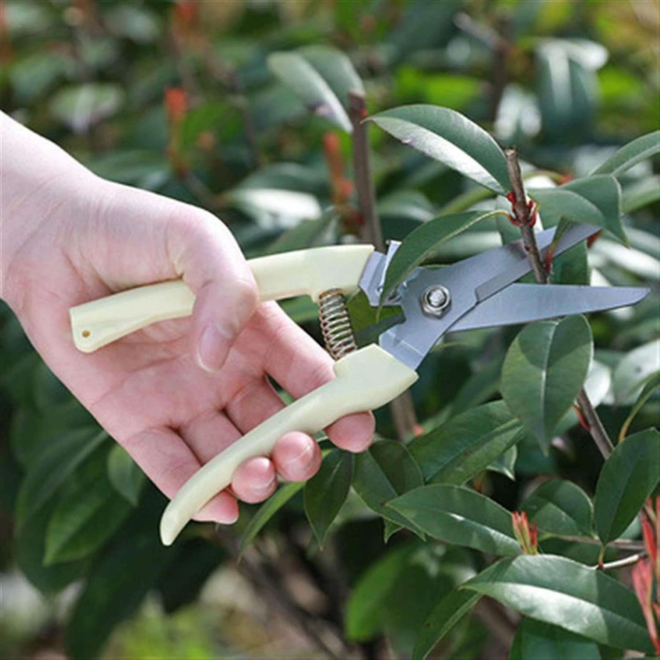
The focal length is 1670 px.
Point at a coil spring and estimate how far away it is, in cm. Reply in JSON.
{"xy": [336, 324], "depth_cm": 55.5}
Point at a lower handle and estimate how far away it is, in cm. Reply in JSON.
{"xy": [305, 416], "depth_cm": 53.7}
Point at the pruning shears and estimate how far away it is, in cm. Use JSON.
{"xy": [371, 363], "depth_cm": 54.2}
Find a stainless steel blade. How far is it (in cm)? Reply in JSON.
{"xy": [463, 291], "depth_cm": 55.2}
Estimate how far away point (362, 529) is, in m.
0.797
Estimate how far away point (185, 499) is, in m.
0.538
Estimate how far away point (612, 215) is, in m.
0.482
